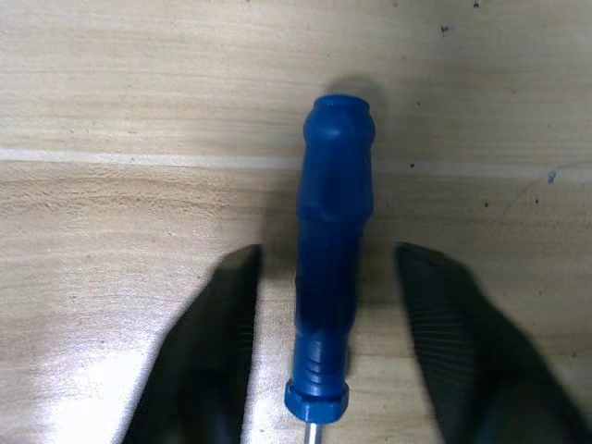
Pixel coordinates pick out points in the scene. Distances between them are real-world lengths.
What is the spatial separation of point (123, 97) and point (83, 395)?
0.093 m

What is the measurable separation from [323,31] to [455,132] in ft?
0.169

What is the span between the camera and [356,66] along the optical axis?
4.34 inches

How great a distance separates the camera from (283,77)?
0.359 feet

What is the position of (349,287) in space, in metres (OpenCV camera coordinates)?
(0.015, 0.017, 0.098)

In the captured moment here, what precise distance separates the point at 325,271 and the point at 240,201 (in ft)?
0.113

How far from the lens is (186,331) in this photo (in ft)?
0.229

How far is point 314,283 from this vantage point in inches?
3.83

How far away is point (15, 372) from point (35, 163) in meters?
0.065

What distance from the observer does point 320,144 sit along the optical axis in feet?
0.308

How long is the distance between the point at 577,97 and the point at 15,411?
0.671 feet

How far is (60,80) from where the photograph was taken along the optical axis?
0.108 metres

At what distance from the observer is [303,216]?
0.094 meters

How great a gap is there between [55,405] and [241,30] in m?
0.130

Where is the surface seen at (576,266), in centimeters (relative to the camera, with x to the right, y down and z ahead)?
(9.3, 1.3, 11.8)

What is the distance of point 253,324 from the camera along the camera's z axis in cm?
9.8

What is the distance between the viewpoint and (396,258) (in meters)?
0.106

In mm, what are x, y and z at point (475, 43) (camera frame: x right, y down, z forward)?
(57, -58, 113)
